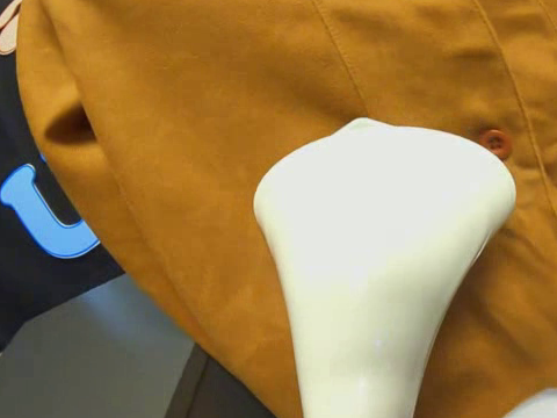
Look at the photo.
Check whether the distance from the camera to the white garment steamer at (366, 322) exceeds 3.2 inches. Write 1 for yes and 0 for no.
1
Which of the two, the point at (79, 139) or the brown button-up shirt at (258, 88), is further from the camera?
The point at (79, 139) is the farther one.
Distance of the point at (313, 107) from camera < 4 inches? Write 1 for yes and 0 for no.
0
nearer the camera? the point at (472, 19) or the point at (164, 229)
The point at (472, 19) is nearer.
